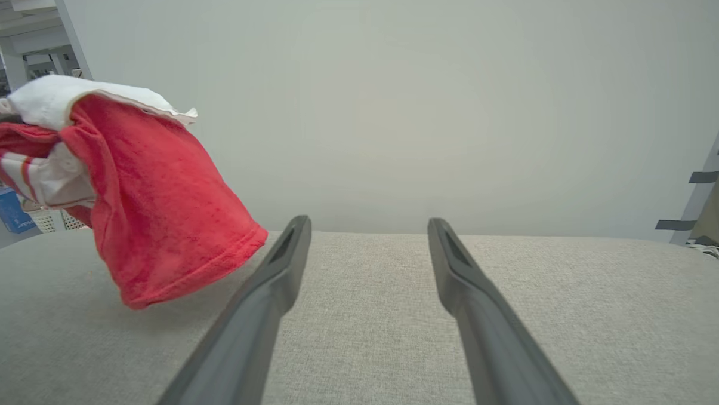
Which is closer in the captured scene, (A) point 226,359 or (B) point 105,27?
(A) point 226,359

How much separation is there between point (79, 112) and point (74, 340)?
0.693 feet

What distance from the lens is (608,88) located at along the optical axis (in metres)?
0.432

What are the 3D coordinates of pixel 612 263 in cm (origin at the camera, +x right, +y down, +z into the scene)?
(28.2, 6.8, 32.3)

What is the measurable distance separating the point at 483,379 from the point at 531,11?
0.517 meters

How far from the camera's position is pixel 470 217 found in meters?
0.576

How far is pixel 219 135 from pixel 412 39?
1.404ft

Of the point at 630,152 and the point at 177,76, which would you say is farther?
the point at 177,76

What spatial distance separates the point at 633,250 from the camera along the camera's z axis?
0.353 metres

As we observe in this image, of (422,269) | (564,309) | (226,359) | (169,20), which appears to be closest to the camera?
(226,359)

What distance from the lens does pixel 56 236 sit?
467 millimetres

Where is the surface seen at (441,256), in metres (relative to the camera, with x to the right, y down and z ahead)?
(0.025, 0.017, 0.091)

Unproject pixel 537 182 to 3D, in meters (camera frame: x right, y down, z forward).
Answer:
(0.316, -0.036, 0.522)

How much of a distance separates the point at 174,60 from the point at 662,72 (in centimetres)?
82.8

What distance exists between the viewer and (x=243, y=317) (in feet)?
0.228

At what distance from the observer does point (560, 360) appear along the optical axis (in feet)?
0.714

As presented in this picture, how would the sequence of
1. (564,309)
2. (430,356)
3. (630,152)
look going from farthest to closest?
(630,152) → (564,309) → (430,356)

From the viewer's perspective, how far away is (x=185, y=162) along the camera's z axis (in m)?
0.233

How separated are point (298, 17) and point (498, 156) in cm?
41.7

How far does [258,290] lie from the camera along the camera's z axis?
78mm

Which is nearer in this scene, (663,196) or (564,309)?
(564,309)

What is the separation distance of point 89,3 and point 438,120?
0.725 meters

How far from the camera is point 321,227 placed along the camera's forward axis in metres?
0.661
